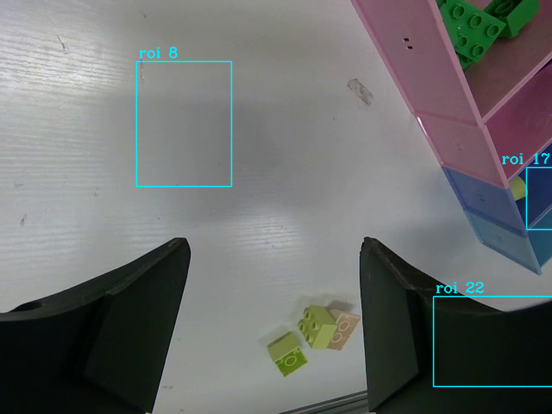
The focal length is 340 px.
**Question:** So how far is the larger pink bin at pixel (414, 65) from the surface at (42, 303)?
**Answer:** 27.5cm.

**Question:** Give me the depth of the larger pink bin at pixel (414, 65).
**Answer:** 25.8cm.

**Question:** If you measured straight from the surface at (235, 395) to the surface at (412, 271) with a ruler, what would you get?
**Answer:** 34.5cm.

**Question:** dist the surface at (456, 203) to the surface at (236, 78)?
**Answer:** 28.6cm.

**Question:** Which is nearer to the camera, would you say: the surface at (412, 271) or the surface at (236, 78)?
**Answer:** The surface at (412, 271).

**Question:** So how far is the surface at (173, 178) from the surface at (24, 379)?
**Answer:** 20.5cm.

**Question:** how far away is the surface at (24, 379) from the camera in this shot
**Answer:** 6.4cm.

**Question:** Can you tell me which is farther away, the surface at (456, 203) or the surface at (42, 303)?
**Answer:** The surface at (456, 203).

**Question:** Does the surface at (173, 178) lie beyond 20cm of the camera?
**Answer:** Yes.

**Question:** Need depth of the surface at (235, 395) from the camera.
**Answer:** 37.7cm.

